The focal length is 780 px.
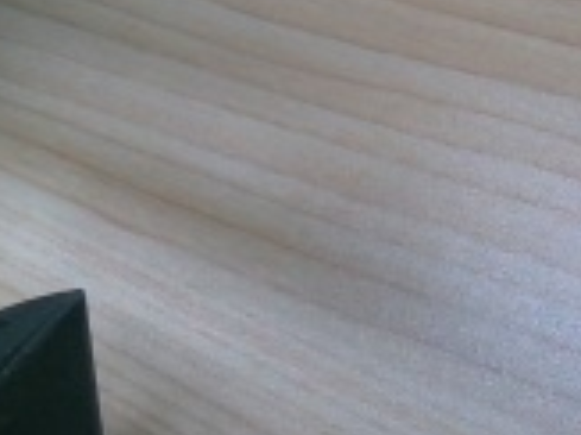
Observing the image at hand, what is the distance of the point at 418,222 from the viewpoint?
0.365 ft

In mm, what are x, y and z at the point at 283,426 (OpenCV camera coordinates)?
(-1, 27, 98)

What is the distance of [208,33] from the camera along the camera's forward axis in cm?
13.5

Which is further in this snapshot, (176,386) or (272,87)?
(272,87)

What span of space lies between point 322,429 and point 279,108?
52 mm

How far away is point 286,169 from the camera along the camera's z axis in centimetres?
11.9

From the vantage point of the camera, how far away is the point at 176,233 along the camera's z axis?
11.5cm

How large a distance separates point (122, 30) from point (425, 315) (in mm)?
73

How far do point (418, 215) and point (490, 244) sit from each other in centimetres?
1.1

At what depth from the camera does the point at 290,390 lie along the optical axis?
3.96 inches

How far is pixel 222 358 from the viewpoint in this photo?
104 mm

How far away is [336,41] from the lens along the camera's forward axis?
0.13 metres

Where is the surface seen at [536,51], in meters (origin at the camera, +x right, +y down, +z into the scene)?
(0.041, -0.027, 0.126)

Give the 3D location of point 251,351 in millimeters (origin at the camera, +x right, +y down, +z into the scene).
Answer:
(-5, 18, 104)

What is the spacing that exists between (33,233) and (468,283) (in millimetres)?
63

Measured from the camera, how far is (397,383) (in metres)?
0.10

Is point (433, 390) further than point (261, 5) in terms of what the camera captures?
No

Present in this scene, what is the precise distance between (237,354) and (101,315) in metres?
0.02

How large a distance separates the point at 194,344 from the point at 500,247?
4.5cm

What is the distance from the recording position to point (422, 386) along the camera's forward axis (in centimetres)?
9.9

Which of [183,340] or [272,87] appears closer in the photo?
[183,340]
